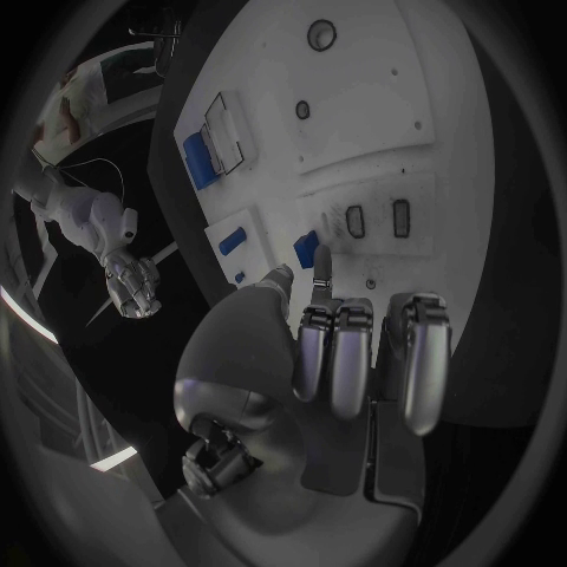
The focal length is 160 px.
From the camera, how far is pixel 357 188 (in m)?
0.103

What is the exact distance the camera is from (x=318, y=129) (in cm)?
9.6

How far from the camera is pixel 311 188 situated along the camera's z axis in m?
0.133

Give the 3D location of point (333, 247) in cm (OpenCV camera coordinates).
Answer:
(4.4, -2.7, 14.2)

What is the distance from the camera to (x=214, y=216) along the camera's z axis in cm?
24.7

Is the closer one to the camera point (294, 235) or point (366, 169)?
point (366, 169)

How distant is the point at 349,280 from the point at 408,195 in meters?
0.089

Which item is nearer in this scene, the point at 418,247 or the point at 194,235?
the point at 418,247

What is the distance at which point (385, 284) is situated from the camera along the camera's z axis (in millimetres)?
133

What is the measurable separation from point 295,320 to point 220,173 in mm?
204

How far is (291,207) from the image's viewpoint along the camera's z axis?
15.7 centimetres

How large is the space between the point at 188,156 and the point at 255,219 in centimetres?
11.4

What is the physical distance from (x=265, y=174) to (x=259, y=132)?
0.116ft

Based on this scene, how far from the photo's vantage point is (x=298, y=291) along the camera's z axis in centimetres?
21.5

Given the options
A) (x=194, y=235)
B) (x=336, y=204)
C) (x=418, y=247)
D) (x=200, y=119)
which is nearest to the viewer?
(x=418, y=247)

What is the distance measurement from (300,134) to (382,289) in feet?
0.431

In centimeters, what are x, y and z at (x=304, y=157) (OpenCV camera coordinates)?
(1.5, -8.2, 11.4)

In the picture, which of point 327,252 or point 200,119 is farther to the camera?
point 200,119

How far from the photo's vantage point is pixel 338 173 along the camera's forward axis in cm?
11.2

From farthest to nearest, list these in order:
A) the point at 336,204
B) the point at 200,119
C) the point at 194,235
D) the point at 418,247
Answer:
the point at 194,235 > the point at 200,119 > the point at 336,204 > the point at 418,247

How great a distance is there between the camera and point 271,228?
0.616 ft

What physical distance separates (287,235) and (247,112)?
11.6cm

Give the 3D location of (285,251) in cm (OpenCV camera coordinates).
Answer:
(0.0, -3.2, 19.2)
